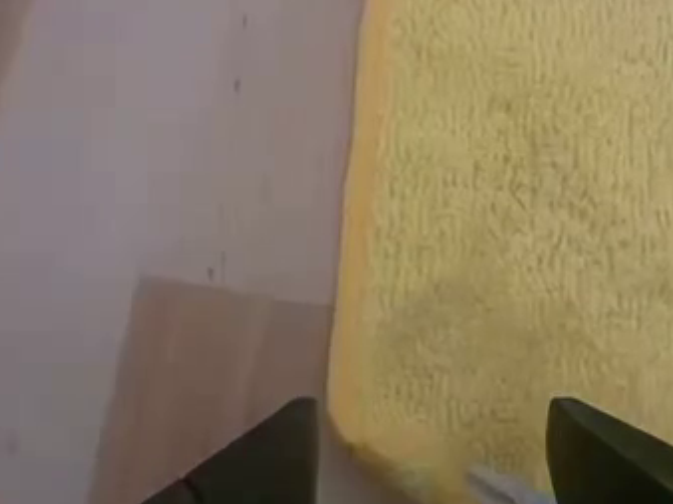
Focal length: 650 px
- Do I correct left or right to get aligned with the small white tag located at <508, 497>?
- Going by the photo, right.
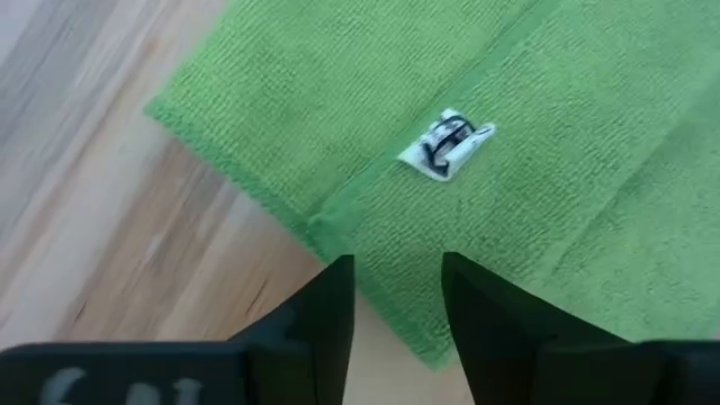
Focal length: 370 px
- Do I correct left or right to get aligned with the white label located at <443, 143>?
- Going by the photo, right.
